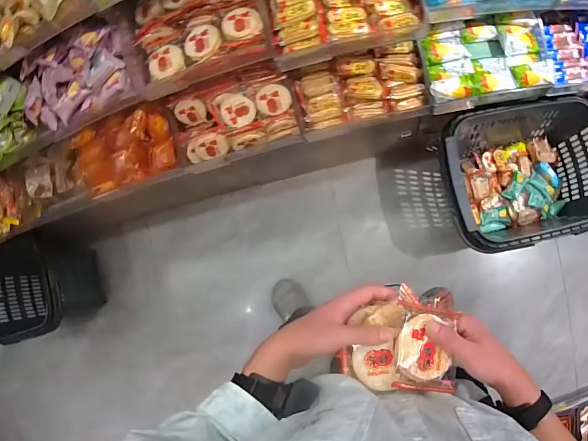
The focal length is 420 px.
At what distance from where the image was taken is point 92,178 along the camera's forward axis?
1007 mm

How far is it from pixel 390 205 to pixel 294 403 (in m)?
1.130

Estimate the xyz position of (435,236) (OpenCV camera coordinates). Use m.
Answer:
(0.527, 0.057, 1.484)

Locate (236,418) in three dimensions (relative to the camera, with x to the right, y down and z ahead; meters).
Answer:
(-0.067, 0.214, 0.413)

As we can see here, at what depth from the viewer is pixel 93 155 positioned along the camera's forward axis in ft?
3.181

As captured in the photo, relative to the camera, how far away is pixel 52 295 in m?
1.272

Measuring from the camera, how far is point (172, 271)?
5.430 ft

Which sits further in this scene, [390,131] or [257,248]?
[257,248]

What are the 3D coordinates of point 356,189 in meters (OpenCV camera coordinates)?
(0.224, -0.115, 1.491)

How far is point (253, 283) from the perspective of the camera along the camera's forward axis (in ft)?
5.154

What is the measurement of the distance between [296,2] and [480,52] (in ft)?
1.415

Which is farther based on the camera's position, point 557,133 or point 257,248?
point 257,248

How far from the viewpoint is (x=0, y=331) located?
1400 millimetres

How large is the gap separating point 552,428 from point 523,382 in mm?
73

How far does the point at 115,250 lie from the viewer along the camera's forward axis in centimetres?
169.2

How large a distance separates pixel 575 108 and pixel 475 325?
3.034 ft

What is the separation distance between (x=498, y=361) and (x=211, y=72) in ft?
2.373

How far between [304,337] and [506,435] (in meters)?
0.246

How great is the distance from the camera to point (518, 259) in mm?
1380

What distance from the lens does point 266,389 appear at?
45.2 centimetres
